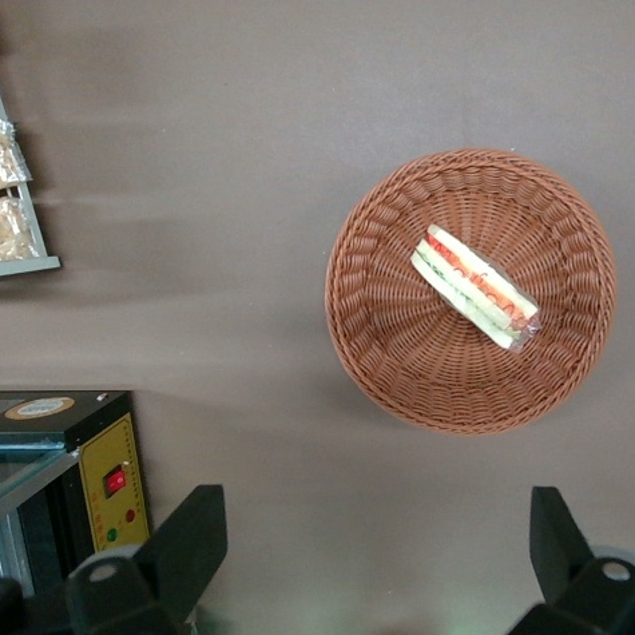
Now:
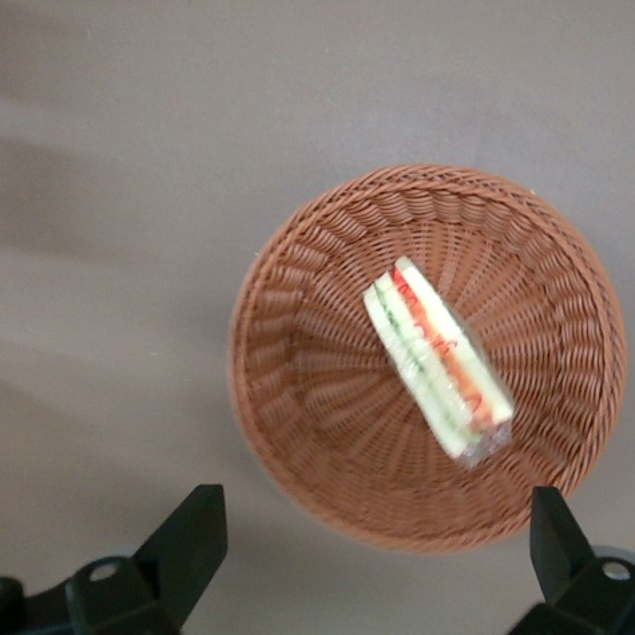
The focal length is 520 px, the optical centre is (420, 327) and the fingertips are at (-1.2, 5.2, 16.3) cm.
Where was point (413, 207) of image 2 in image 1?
[429, 187]
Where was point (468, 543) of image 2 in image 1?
[534, 414]
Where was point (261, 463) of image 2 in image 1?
[373, 397]
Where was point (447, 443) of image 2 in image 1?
[498, 341]
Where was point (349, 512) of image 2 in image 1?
[444, 416]
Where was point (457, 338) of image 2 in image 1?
[487, 270]
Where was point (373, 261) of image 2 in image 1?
[410, 234]
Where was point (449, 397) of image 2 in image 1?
[492, 310]
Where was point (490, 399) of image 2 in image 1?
[520, 303]
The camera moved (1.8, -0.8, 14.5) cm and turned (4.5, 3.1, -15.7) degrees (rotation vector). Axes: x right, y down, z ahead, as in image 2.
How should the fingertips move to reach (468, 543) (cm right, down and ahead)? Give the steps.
Match in image 1: (534, 414)
Lens distortion: small
With the camera's turn undone = (534, 414) rotated by (-4.5, -3.1, 15.7) degrees = (473, 479)
Parallax in y = 479 - 543 = -64 px
Pixels from centre = 479 - 327 = 152 px
Depth = (focal length · move down - pixels from centre · move ahead) / parallax = (520 · (-0.8) - 152 · 14.5) / (-64) = (-416 - 2204) / (-64) = -2620 / (-64) = 40.9 cm
Right of the camera = (x - centre x) · depth / focal length = (468 - 420) · 40.9 / 520 = 3.8 cm
Down from the camera = (y - centre y) · depth / focal length = (543 - 327) · 40.9 / 520 = 17.0 cm
From the fingertips = (right, down, depth) - fingertips = (3.8, 17.0, 40.9) - (-1.2, 5.2, 16.3) = (5.0, 11.8, 24.6) cm
Would closing now pinch that exact spot? no
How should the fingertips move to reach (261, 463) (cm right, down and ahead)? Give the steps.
Match in image 1: (373, 397)
Lens distortion: small
With the camera's turn undone = (373, 397) rotated by (-4.5, -3.1, 15.7) degrees = (321, 420)
Parallax in x = 321 - 261 = 60 px
Pixels from centre = 321 - 420 = -99 px
Depth = (focal length · move right - pixels from centre · move ahead) / parallax = (520 · 1.8 - (-99) · 14.5) / 60 = (936 - (-1435.5)) / 60 = 2371.5 / 60 = 39.5 cm
Right of the camera = (x - centre x) · depth / focal length = (261 - 420) · 39.5 / 520 = -12.1 cm
Down from the camera = (y - centre y) · depth / focal length = (463 - 327) · 39.5 / 520 = 10.3 cm
From the fingertips = (right, down, depth) - fingertips = (-12.1, 10.3, 39.5) - (-1.2, 5.2, 16.3) = (-10.9, 5.1, 23.2) cm
Would closing now pinch that exact spot? no
